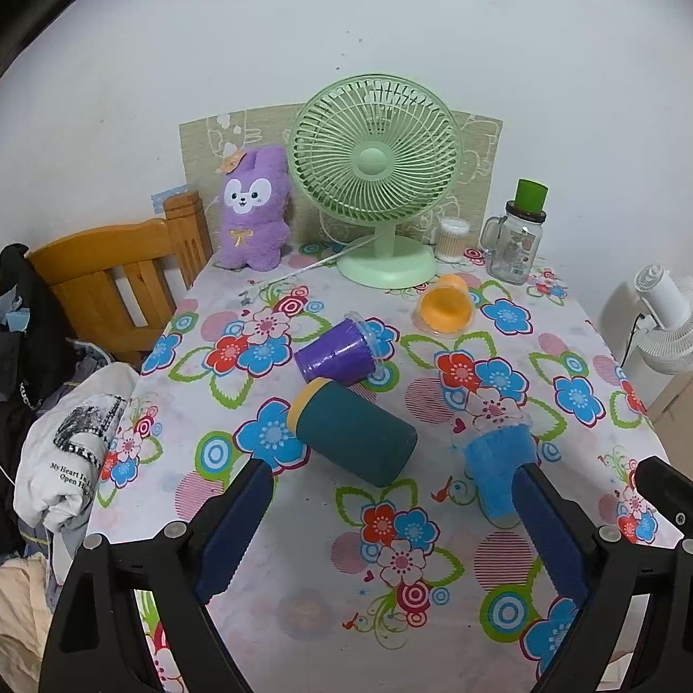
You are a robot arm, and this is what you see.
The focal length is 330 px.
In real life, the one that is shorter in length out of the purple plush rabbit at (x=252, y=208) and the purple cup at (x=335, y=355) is the purple cup.
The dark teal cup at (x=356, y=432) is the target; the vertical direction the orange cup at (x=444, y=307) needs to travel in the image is down.
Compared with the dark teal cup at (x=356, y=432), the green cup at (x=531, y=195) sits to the right in the photo.
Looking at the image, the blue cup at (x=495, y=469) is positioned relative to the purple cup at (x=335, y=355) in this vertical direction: down.
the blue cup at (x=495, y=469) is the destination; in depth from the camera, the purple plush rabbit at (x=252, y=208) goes closer
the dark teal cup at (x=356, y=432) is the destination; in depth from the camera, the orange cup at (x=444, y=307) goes closer
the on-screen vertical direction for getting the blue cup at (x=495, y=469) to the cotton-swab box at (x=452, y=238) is up
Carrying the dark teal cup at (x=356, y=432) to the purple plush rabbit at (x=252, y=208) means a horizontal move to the left in the frame.
